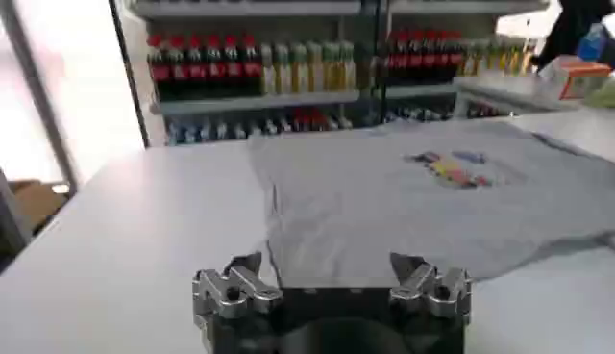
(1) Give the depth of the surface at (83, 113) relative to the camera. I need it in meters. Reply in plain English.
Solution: Depth: 1.73 meters.
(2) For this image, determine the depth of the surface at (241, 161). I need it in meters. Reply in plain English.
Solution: Its depth is about 0.56 meters.
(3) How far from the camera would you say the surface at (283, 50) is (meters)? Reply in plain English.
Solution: 1.32 meters, roughly.
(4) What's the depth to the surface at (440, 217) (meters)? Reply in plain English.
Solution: 0.39 meters.
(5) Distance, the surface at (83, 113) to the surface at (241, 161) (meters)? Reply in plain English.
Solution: About 1.66 meters.
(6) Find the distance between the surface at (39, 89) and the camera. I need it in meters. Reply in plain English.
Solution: About 1.63 meters from the camera.
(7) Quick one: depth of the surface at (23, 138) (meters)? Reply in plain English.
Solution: Estimated at 1.74 meters.
